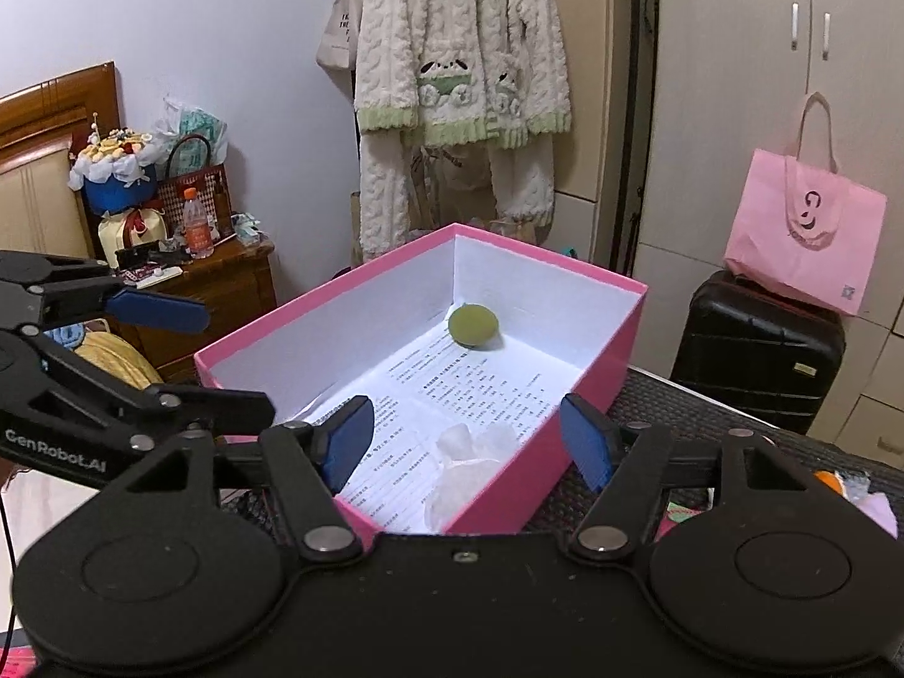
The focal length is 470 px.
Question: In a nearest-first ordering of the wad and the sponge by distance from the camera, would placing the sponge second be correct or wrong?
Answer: correct

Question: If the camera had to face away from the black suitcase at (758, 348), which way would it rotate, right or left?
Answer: left

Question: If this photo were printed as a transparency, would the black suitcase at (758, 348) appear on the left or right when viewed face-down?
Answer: left

